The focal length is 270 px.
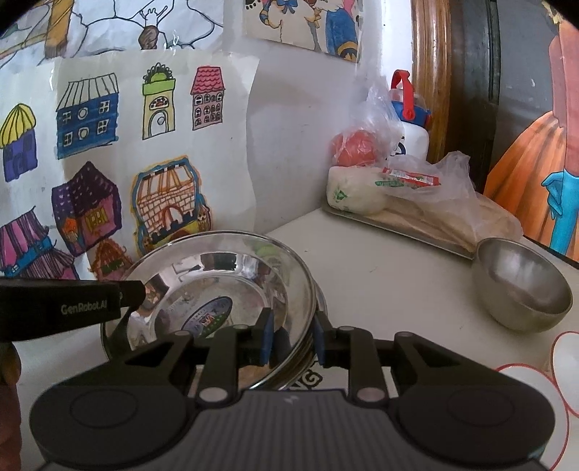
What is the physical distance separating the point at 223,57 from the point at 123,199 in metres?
0.164

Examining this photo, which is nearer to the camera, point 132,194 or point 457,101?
point 132,194

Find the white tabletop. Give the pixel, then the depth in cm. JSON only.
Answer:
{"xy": [391, 275], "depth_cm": 27.1}

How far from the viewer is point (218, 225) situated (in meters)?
0.274

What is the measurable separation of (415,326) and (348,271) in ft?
0.308

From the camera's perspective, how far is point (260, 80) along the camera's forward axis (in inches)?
10.02

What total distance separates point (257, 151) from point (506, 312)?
0.311 m

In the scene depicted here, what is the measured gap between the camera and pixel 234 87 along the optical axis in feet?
0.760

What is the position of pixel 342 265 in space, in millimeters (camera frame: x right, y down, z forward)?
(54, 15, 286)

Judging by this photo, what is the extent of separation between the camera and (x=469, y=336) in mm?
194

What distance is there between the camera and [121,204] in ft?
0.639

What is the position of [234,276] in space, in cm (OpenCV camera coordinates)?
(-4.4, 1.9, 20.4)

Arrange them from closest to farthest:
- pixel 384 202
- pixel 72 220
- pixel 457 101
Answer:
pixel 72 220
pixel 384 202
pixel 457 101

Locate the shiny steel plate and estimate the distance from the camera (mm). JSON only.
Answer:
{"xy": [216, 290], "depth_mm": 199}

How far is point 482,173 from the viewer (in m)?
0.559

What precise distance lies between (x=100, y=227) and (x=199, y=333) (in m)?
0.124

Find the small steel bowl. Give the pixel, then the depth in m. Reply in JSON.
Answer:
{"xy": [521, 286], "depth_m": 0.205}

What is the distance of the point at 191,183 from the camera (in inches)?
9.60

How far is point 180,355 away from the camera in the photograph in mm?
72
